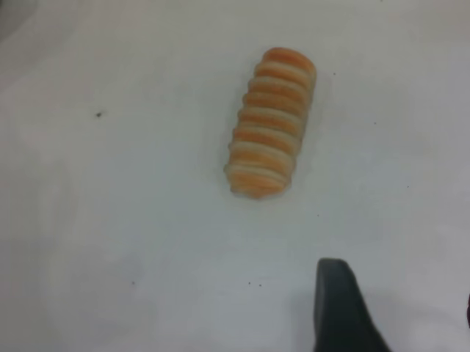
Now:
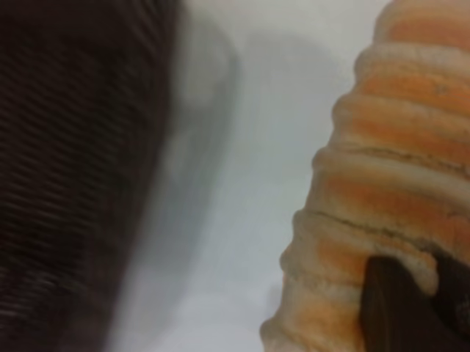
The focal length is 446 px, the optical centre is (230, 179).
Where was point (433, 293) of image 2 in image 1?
on the gripper
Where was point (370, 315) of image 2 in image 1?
on the gripper
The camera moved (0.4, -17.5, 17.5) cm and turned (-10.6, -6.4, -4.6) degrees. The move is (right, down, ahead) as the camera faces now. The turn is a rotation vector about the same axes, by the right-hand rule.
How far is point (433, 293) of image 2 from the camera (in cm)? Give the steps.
Same point in image 1: it moves with the camera, so can't triangulate
Depth ≈ 11.9 cm
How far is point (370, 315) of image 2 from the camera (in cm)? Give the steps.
Same point in image 1: it moves with the camera, so can't triangulate
Depth ≈ 11.6 cm
